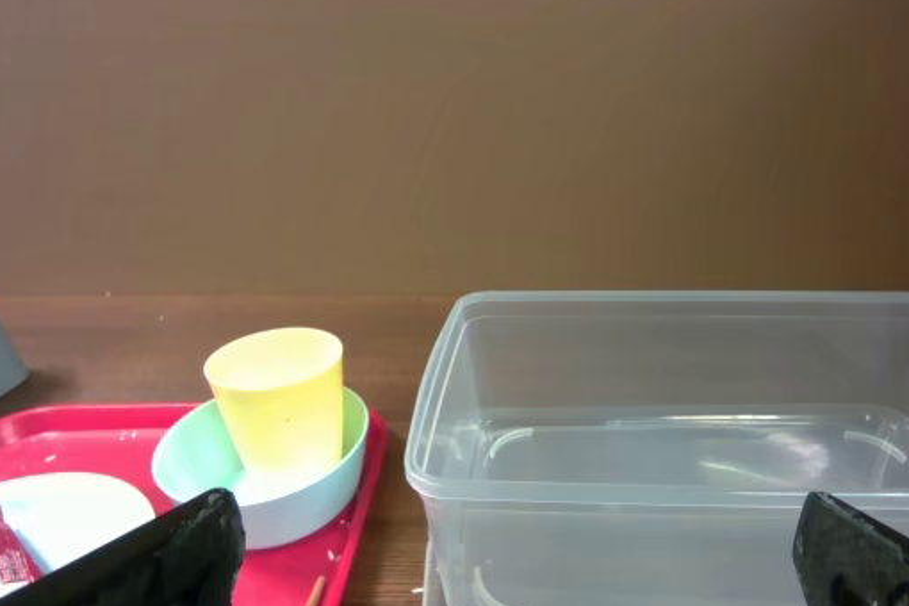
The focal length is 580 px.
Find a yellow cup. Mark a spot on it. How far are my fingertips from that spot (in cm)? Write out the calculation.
Where the fingertips would meet: pixel (517, 518), depth ≈ 9.5 cm
Yellow cup: pixel (271, 371), depth ≈ 33.4 cm
Ahead = object depth − fingertip depth = 33.4 − 9.5 = 23.9 cm
Right of the fingertips ≈ -14.3 cm
Down from the fingertips ≈ 0.3 cm
Distance = √(ahead² + right² + down²) = √(23.9² + (-14.3)² + 0.3²) = 27.9 cm
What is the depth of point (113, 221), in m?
0.61
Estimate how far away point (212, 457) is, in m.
0.35
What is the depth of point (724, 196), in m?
0.58
